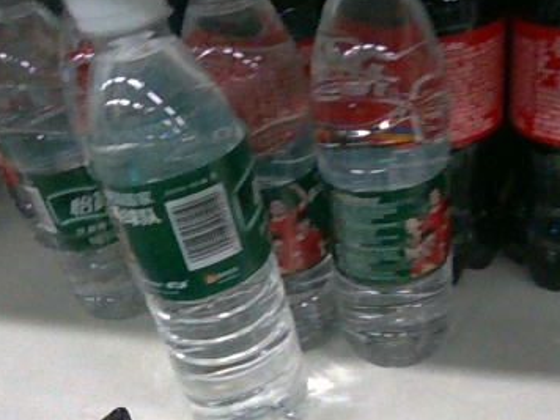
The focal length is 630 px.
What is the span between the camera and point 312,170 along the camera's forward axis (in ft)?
1.012

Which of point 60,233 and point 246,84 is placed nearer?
point 246,84

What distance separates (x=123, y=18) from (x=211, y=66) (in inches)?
2.71

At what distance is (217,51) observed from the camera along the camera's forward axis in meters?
0.282

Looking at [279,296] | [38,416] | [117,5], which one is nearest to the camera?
[117,5]

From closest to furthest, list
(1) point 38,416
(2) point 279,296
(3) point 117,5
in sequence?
(3) point 117,5 → (2) point 279,296 → (1) point 38,416

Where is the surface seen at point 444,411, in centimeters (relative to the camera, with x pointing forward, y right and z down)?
(31.0, 8.4, 10.4)

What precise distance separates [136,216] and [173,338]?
0.218 ft

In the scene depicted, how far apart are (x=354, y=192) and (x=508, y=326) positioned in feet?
0.459

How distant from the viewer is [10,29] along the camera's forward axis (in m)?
0.348

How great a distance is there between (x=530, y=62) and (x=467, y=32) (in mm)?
34

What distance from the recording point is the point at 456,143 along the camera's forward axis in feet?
1.076

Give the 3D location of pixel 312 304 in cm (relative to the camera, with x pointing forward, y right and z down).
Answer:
(34.5, 1.8, 5.3)

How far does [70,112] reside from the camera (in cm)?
33.4

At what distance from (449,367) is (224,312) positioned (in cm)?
14.5

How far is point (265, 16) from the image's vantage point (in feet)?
0.934

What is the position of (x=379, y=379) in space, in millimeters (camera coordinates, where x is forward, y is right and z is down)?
(335, 55, 93)

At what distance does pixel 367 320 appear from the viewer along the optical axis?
1.073 feet

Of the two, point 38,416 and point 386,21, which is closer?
point 386,21

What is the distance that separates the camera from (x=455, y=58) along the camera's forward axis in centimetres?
30.5

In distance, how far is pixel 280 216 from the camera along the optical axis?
1.023 ft

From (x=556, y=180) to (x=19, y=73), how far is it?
0.943ft

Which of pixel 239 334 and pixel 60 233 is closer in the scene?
pixel 239 334
